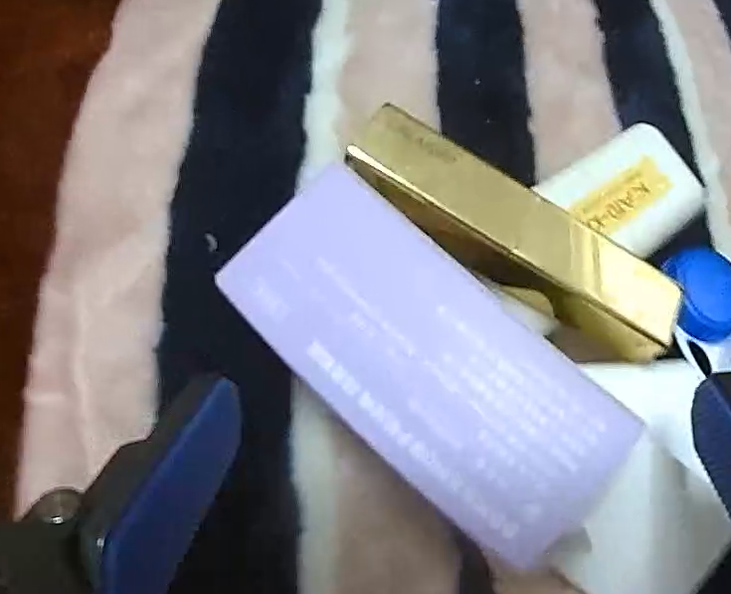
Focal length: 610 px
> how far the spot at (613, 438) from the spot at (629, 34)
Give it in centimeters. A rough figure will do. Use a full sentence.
The spot at (613, 438) and the spot at (629, 34) are 17 centimeters apart.
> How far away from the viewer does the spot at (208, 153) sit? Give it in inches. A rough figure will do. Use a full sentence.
The camera is separated from the spot at (208, 153) by 6 inches.
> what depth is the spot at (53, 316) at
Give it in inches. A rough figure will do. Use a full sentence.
The distance from the camera to the spot at (53, 316) is 5 inches.
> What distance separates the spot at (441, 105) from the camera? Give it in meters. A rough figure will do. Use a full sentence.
From the lens, the spot at (441, 105) is about 0.18 meters away.
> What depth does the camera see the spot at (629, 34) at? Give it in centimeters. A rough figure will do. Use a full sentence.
The spot at (629, 34) has a depth from the camera of 20 centimeters.
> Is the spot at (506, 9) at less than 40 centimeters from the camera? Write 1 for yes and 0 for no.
1
